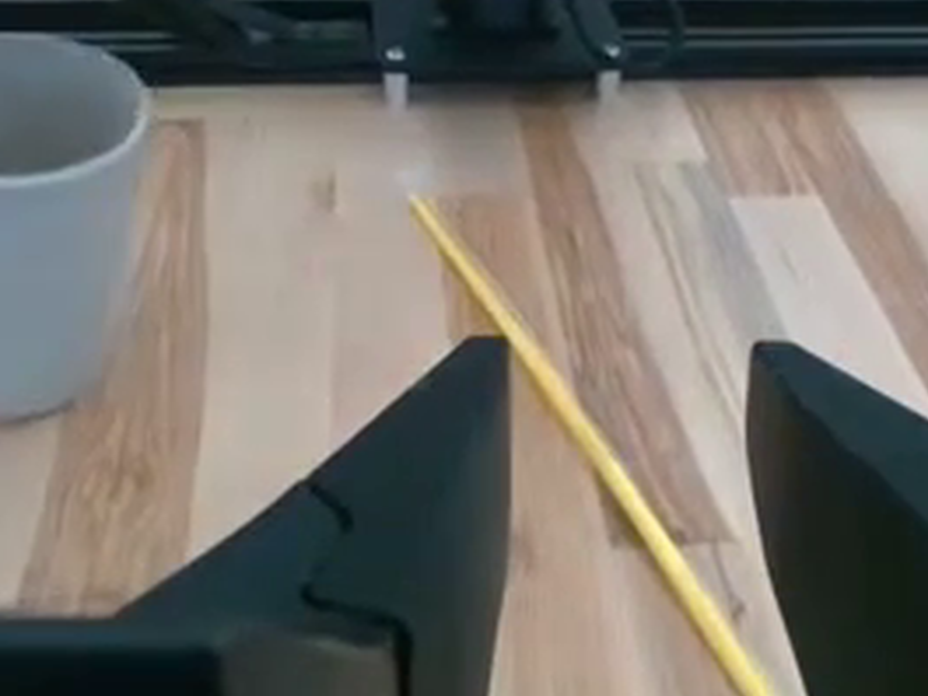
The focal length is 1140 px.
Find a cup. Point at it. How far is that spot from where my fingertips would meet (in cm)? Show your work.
Where the fingertips would meet: at (634, 387), depth ≈ 10.9 cm
Cup: at (19, 239), depth ≈ 34.2 cm
Forward = object depth - fingertip depth = 34.2 - 10.9 = 23.3 cm
Right of the fingertips ≈ -16.4 cm
Down from the fingertips ≈ -0.5 cm
Distance = √(forward² + right² + down²) = √(23.3² + (-16.4)² + (-0.5)²) = 28.5 cm
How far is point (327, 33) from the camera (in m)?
0.57
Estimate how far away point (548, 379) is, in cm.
41.1
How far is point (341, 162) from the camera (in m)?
0.52
